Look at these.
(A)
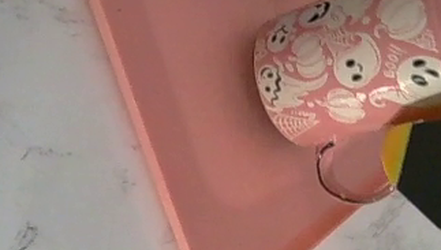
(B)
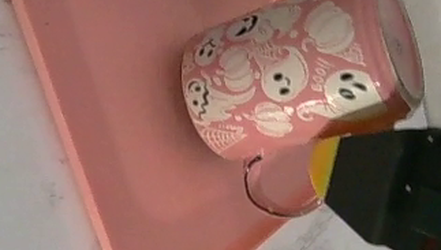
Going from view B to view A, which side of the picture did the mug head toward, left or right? right
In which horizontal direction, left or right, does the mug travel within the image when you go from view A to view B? left
